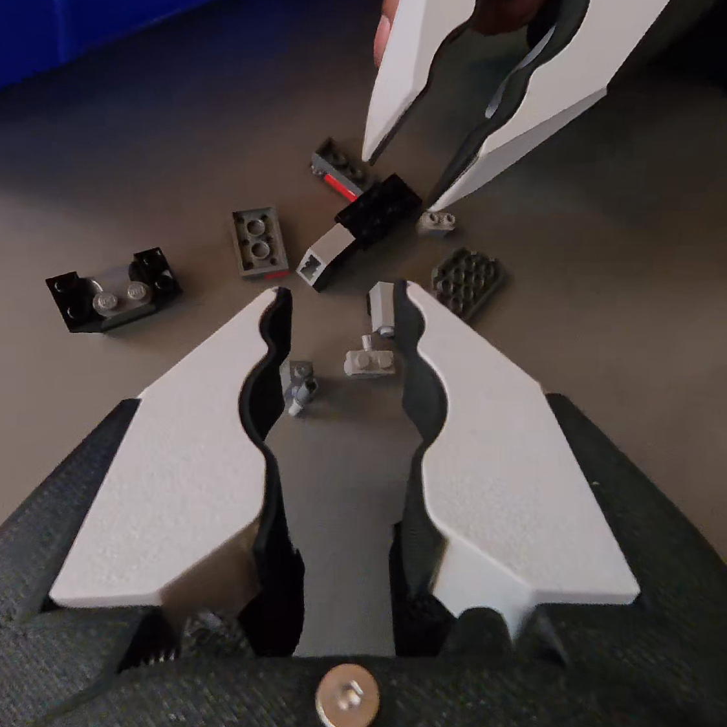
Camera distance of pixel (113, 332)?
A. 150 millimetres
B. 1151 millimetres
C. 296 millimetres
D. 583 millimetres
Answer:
A. 150 millimetres
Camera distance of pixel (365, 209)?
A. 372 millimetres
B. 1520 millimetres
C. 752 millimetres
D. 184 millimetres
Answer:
D. 184 millimetres
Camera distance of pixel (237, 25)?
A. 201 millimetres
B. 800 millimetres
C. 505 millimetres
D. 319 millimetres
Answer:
A. 201 millimetres
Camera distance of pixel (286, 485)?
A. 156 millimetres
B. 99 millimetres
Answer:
A. 156 millimetres
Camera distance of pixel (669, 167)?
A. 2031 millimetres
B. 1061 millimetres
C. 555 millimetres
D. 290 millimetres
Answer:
D. 290 millimetres
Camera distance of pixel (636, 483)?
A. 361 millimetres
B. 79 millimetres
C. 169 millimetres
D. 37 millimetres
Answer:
B. 79 millimetres
